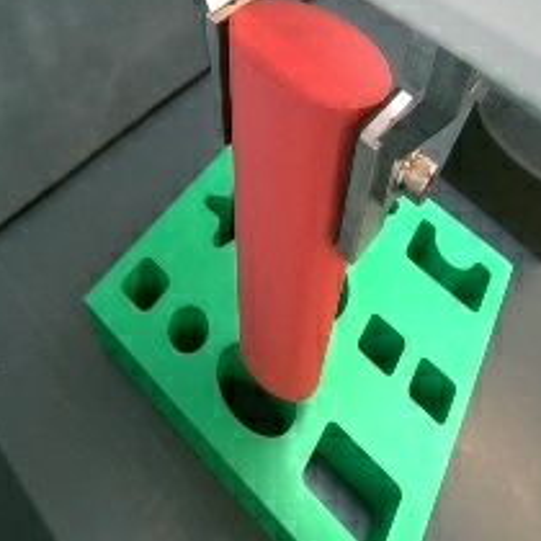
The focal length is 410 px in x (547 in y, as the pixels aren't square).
quick q: the green block at (168, 297) under 0.46 meters from the cam? (Y/N)
Answer: Y.
Depth to pixel (467, 215), please. Round it.
Answer: 0.41 meters.
From the camera's point of view, which is nearer: pixel (227, 194) or the peg at (294, 207)?
Answer: The peg at (294, 207).
Pixel (300, 50) — depth? Round it.
Answer: 0.12 meters.
Find which of pixel (346, 475) and pixel (65, 215) lies farther from the camera.
Answer: Pixel (65, 215).
Quick one: depth of pixel (37, 184)? Round it.
Answer: 0.35 meters.
What depth does the camera see pixel (11, 65) at? Round it.
Answer: 0.32 meters.
